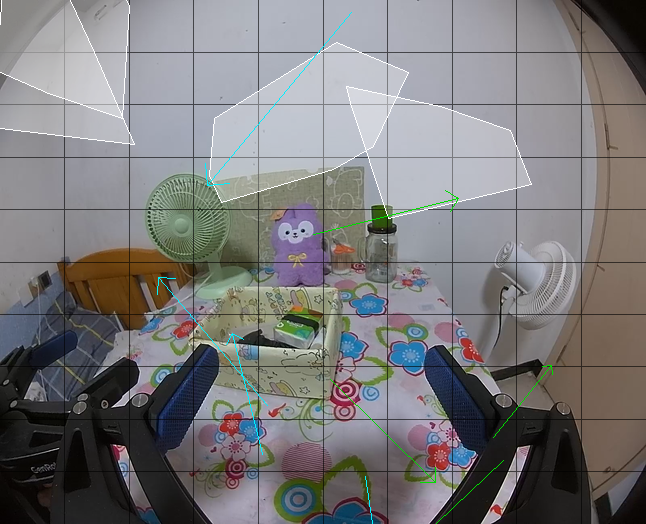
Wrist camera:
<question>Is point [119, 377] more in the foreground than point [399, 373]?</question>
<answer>Yes</answer>
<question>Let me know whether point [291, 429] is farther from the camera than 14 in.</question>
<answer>No</answer>
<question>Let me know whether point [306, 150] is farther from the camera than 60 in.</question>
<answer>No</answer>
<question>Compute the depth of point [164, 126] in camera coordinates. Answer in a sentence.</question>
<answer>The z-distance from the camera to point [164, 126] is 22.1 in.</answer>
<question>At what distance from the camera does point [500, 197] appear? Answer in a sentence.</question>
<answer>The estimated depth of point [500, 197] from the camera is 24.3 in.</answer>
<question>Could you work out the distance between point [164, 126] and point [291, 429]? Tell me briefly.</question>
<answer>Straight-line distance, point [164, 126] to point [291, 429]: 33.7 in.</answer>
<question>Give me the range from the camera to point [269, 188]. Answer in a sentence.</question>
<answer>The distance between the lens and point [269, 188] is 25.9 in.</answer>
